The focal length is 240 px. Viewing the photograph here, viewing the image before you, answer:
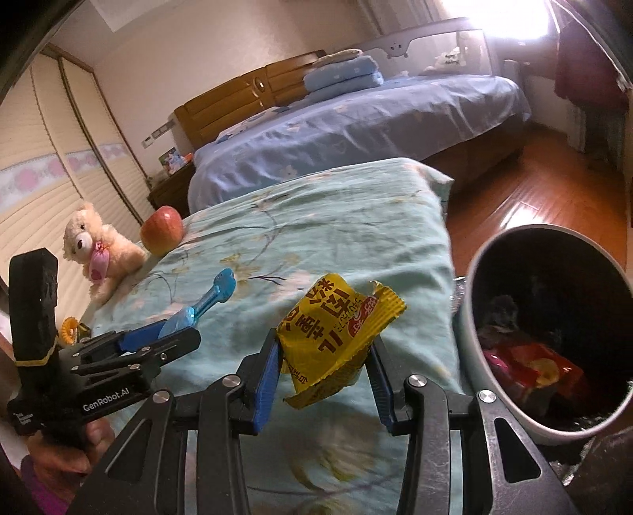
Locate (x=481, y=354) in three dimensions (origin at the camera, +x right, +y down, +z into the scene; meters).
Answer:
(0.099, 0.051, 0.121)

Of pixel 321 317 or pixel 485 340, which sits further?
pixel 485 340

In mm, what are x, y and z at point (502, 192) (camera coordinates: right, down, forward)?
(848, -371, 865)

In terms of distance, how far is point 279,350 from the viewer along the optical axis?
0.104 meters

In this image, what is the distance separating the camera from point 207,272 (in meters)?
0.279

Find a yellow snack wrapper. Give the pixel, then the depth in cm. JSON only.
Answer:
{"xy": [336, 325], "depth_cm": 9.8}

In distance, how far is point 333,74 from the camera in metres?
1.222

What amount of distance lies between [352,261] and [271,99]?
2.522m

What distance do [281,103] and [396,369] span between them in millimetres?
2649

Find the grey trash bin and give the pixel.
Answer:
(475,317)

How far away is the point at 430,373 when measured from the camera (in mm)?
111

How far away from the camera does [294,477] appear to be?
0.097 m

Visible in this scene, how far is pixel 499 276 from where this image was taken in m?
0.196

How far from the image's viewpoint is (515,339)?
18.7 cm

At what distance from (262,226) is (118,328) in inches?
11.54

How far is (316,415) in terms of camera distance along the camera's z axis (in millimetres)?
121

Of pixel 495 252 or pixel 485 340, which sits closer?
pixel 495 252

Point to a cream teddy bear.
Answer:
(99, 250)

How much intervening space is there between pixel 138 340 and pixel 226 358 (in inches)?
3.47

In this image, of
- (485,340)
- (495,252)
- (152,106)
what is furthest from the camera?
(152,106)
